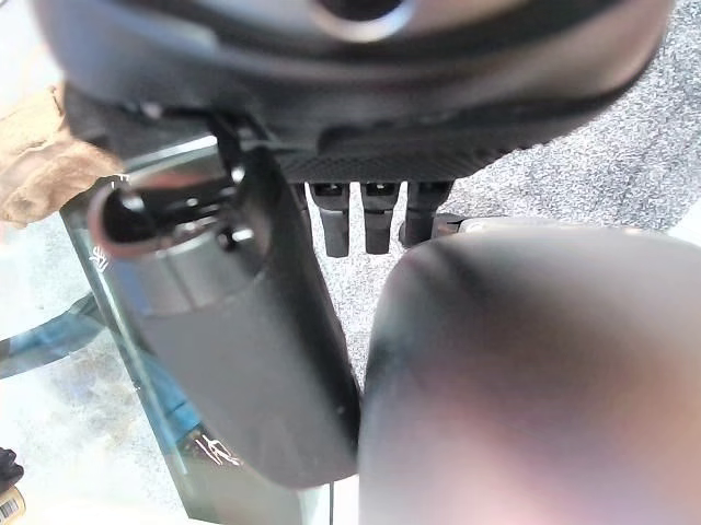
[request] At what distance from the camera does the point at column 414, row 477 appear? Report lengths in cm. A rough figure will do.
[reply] Looking through the camera, the point at column 414, row 477 is about 6 centimeters away.
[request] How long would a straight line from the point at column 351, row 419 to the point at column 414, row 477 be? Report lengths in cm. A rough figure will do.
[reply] The vector from the point at column 351, row 419 to the point at column 414, row 477 has a length of 3 centimeters.
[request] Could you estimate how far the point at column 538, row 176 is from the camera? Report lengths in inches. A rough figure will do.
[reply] Along the camera's viewing axis, the point at column 538, row 176 is 25 inches out.
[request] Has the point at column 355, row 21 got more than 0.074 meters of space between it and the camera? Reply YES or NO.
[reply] NO
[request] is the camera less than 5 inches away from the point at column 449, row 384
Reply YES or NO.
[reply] YES
